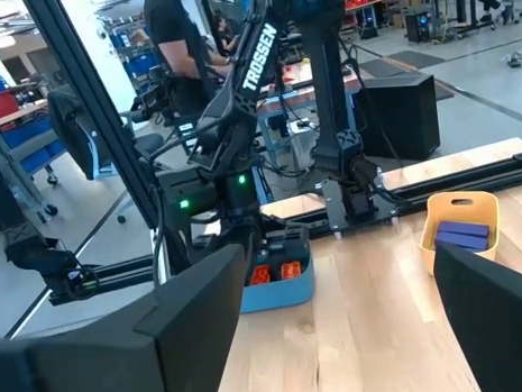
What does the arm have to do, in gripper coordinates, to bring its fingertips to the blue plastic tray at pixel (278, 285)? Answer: left 0.056 meters, down 0.244 meters, forward 0.349 meters
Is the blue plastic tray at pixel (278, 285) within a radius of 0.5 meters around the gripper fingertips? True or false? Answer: true
